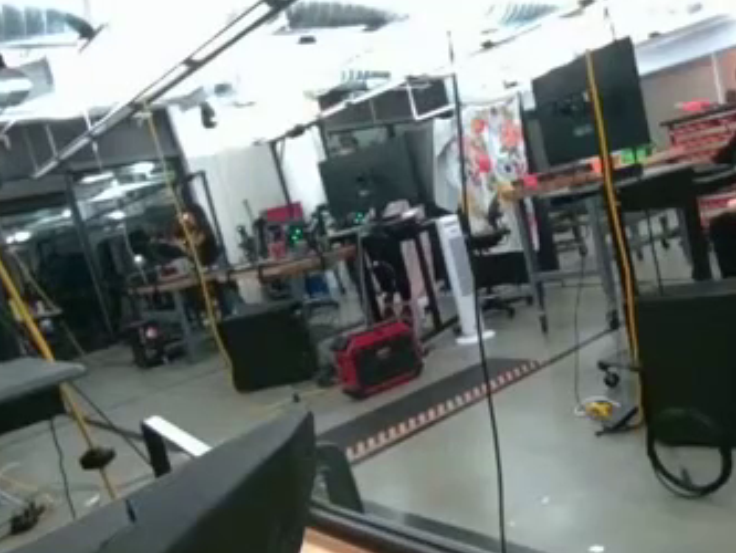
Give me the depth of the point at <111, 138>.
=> Its depth is about 5.309 m.
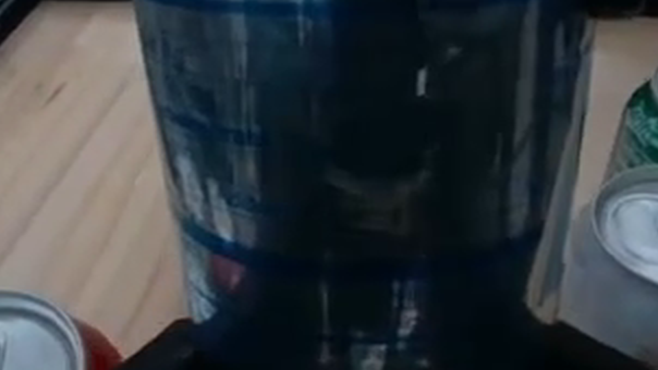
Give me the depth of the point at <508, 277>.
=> Its depth is about 0.081 m.
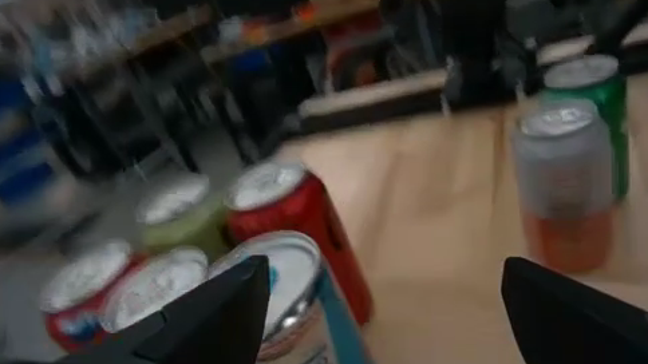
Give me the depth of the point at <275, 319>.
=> Its depth is about 0.144 m.
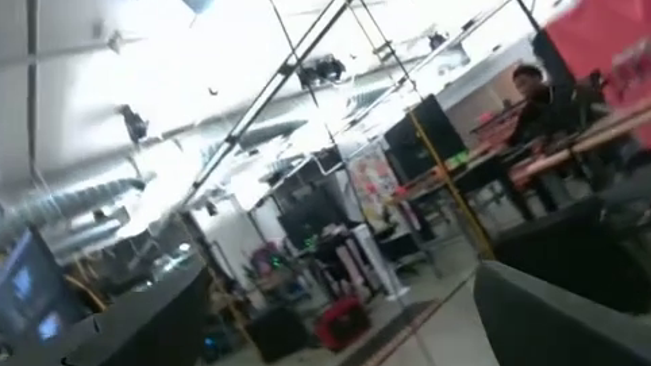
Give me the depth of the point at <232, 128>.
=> Its depth is about 5.044 m.
